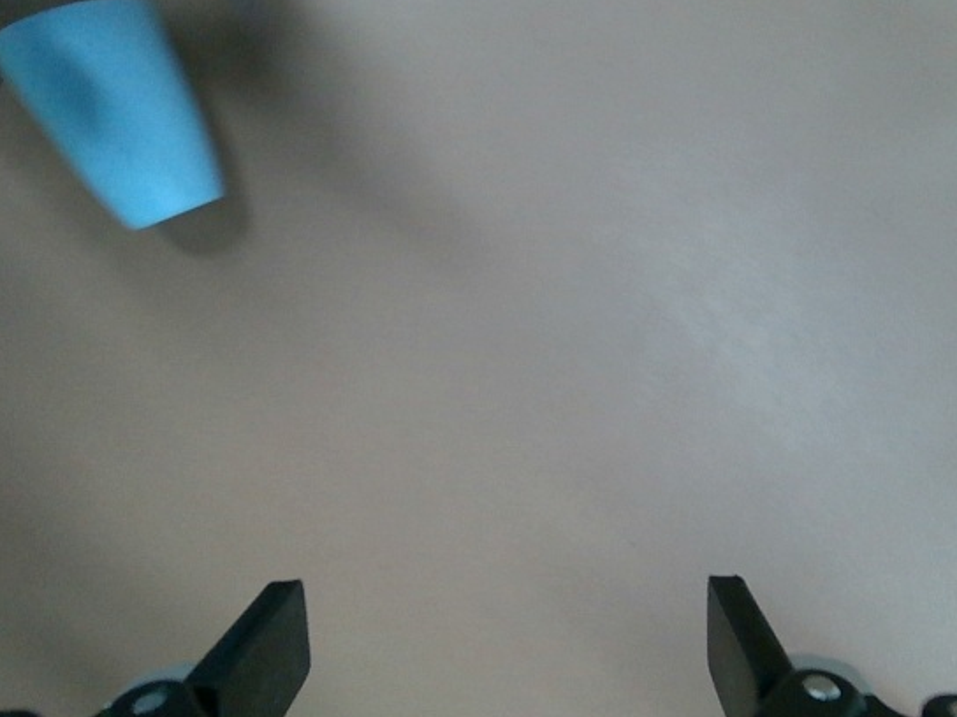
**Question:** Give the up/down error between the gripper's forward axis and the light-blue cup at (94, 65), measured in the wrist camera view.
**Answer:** 176 millimeters up

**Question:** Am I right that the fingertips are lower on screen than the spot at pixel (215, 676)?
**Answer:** no

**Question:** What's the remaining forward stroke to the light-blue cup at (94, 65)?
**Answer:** roughly 199 millimeters

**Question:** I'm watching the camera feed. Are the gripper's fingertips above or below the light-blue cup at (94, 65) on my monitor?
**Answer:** below

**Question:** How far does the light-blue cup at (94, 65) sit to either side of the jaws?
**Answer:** 219 millimeters to the left

